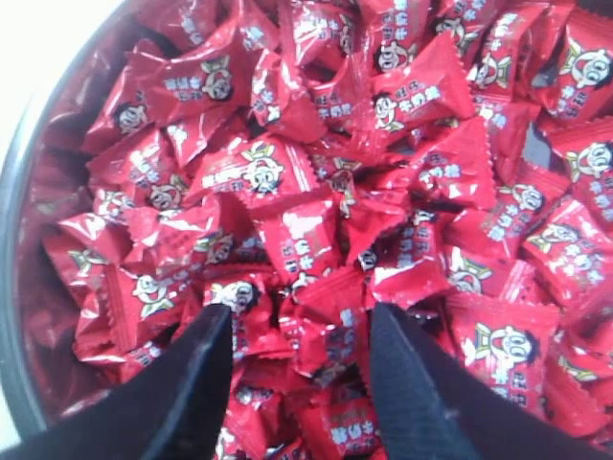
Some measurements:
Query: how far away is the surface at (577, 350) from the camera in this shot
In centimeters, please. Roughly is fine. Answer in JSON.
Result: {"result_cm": 14}
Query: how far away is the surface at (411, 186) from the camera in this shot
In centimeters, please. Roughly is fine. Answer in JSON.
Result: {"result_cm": 15}
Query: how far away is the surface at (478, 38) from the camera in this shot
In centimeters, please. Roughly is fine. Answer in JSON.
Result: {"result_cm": 17}
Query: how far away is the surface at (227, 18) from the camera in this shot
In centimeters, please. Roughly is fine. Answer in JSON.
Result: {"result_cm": 17}
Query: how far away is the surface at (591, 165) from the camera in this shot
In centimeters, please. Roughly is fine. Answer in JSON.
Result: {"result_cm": 15}
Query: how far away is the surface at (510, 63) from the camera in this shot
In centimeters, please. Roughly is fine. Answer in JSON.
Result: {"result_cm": 16}
